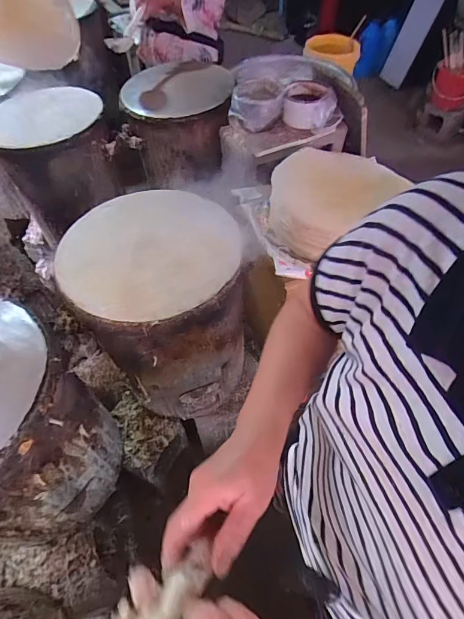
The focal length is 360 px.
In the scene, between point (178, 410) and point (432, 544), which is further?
point (178, 410)

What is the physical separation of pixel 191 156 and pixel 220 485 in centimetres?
118.5

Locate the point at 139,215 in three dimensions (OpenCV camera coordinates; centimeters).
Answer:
(-19.6, -20.1, 77.2)

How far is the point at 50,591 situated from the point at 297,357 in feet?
2.805

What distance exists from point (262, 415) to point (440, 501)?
0.168 metres

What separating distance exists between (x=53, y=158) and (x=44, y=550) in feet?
3.528

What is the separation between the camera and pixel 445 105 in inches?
85.72

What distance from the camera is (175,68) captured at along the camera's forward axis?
1296 millimetres

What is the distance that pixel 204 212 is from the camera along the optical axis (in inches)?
30.27

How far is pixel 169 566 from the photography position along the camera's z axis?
28.7 cm

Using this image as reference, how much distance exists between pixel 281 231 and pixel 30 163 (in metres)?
0.805

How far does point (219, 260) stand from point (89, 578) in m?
0.788

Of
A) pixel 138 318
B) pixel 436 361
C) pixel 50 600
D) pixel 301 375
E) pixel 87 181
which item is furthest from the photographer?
pixel 87 181

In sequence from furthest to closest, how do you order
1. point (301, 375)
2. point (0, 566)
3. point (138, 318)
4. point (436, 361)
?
point (0, 566) > point (138, 318) > point (301, 375) > point (436, 361)

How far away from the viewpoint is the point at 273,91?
42.19 inches

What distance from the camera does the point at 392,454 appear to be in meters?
0.259

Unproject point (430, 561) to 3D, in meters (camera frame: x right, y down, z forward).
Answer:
(0.128, 0.162, 0.233)

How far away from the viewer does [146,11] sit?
1173 millimetres

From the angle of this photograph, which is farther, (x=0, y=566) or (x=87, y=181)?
(x=87, y=181)

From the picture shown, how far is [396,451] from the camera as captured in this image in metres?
0.254

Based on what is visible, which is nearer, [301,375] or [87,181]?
[301,375]

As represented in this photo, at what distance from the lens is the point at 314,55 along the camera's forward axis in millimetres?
1646

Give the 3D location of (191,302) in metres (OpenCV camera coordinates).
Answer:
(-0.074, -0.014, 0.665)
